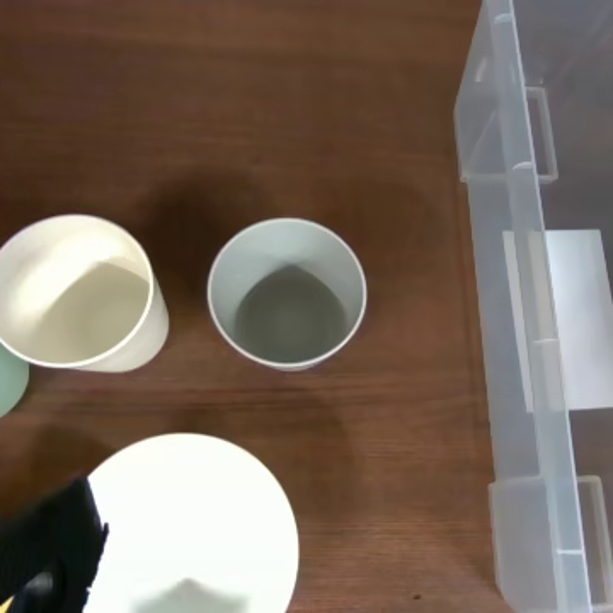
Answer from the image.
Question: Are both of these false from the camera's view: 'the whitish cup at pixel (74, 307) is right of the gripper' and 'the gripper is left of the whitish cup at pixel (74, 307)'?
Answer: yes

Question: To centre the whitish cup at pixel (74, 307) in the shot, which way should the camera pan, left or right?
Answer: left

